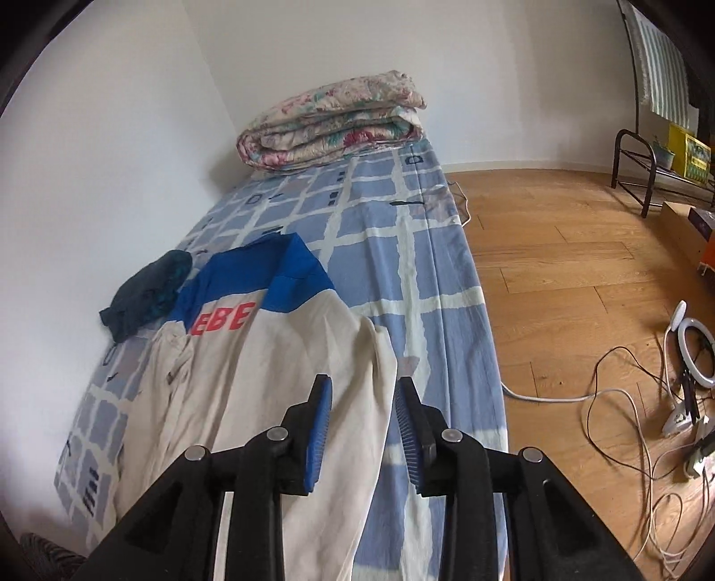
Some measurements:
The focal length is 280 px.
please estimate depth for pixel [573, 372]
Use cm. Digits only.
50.0
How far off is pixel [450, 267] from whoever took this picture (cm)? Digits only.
41.2
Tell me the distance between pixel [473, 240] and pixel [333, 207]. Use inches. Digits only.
21.2
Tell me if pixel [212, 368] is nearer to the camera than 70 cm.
yes
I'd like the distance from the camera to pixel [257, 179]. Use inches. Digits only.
43.9
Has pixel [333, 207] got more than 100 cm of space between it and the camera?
no
